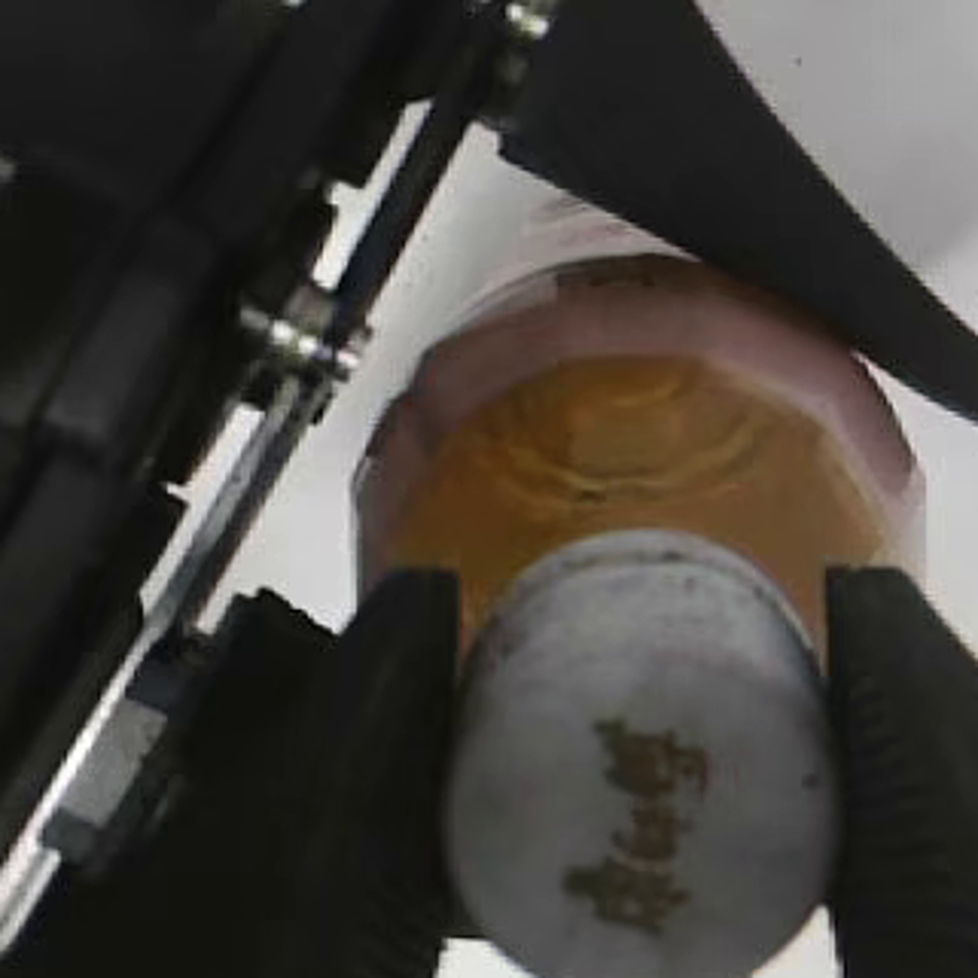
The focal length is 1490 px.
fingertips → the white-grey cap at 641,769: 0.020 metres
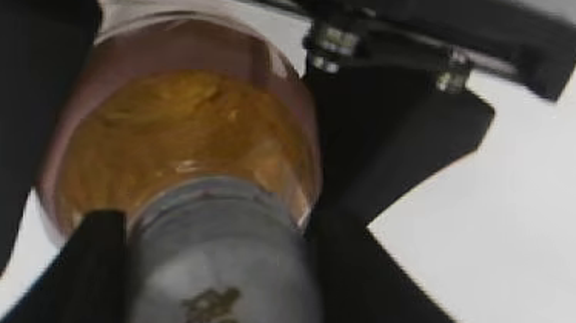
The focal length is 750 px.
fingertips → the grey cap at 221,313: 0.022 metres
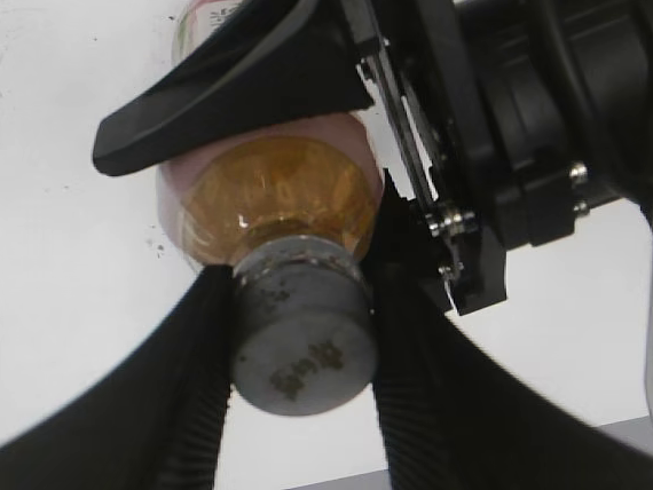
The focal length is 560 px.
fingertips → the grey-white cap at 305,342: 0.022 metres
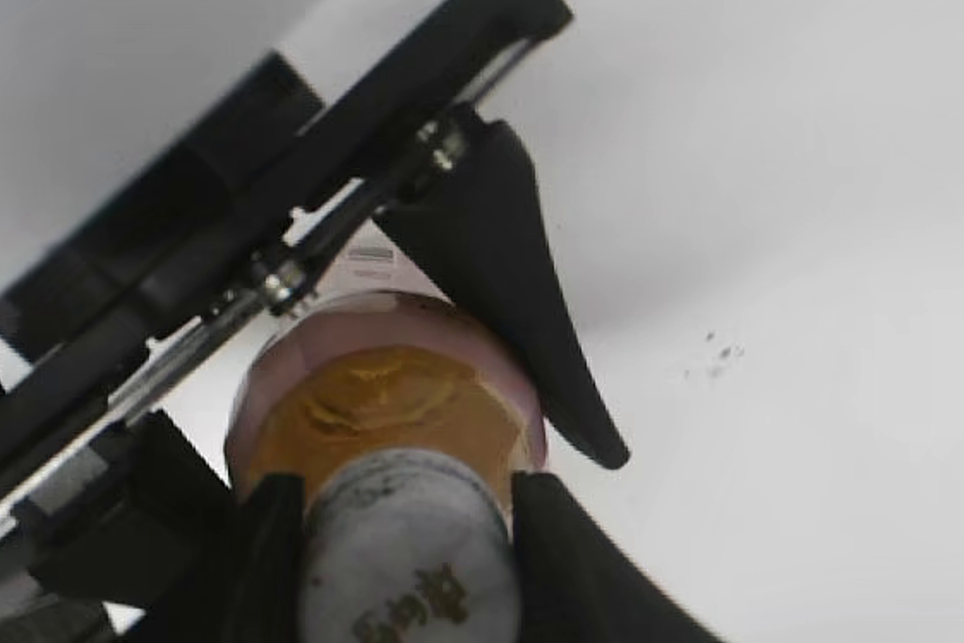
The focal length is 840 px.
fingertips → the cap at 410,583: 0.022 metres
